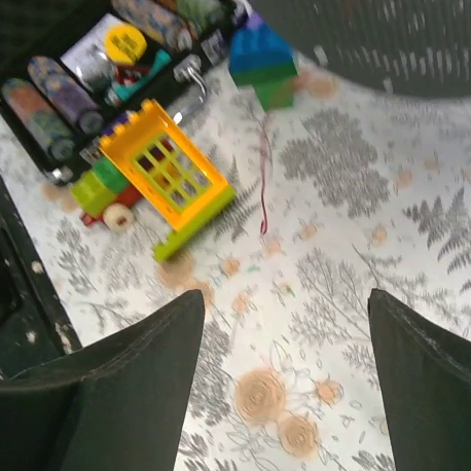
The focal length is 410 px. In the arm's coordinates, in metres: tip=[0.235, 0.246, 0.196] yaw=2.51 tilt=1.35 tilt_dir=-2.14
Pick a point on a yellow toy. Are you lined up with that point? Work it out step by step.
Yellow toy: pixel (148, 147)
Spot straight below the gripper: (352, 376)
Error right in the image: about -0.169 m
Error up in the image: about 0.205 m
Image right, in the arm's axes = (cos(yaw), sin(yaw)) = (cos(2.51), sin(2.51)) = (-0.807, 0.590)
Image up, in the arm's axes = (-sin(yaw), cos(yaw)) = (-0.590, -0.807)
Move = error right * image right + error up * image up = -0.169 * (-0.807, 0.590) + 0.205 * (-0.590, -0.807) = (0.015, -0.265) m
New position = tip + move = (0.235, 0.246) + (0.015, -0.265) = (0.250, -0.019) m
Length of the move = sqrt(0.015^2 + (-0.265)^2) = 0.265 m
Lined up (within 0.02 m)? 0.265 >= 0.02, so no
